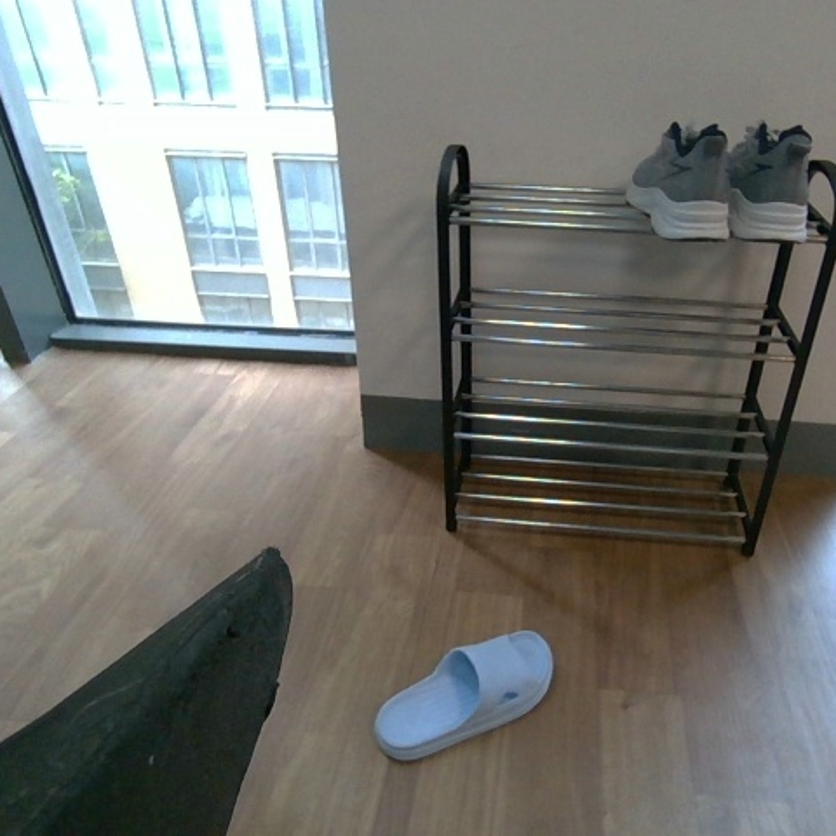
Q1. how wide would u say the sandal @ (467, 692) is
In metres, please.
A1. about 0.095 metres

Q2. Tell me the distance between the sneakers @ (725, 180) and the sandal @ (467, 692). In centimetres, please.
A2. about 62.8 centimetres

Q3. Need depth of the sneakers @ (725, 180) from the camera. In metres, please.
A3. about 0.729 metres

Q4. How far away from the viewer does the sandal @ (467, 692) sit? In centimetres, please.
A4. about 79.0 centimetres

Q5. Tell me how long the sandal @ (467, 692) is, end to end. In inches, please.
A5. about 8.7 inches

